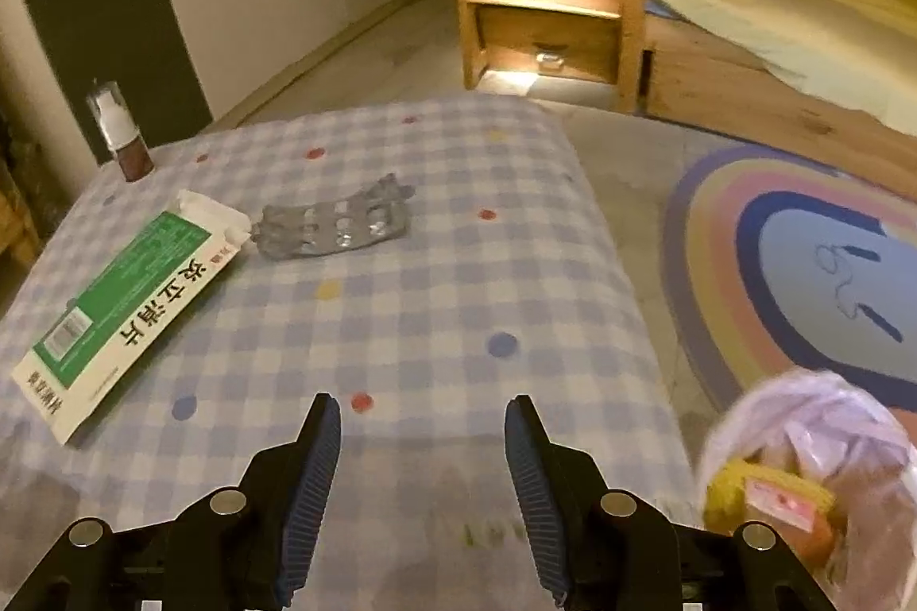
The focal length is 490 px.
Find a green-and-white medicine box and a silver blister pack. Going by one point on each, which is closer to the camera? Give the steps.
Green-and-white medicine box: pixel (137, 306), depth ≈ 25.2 cm
Silver blister pack: pixel (335, 230), depth ≈ 30.2 cm
Comparison: 25.2 < 30.2
Answer: green-and-white medicine box
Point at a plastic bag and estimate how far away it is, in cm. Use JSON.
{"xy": [820, 489], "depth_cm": 33.8}
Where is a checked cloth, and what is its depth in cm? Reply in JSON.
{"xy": [454, 290], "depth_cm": 25.9}
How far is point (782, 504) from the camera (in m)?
0.341
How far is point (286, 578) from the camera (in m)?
0.067
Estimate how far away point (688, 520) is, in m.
0.175
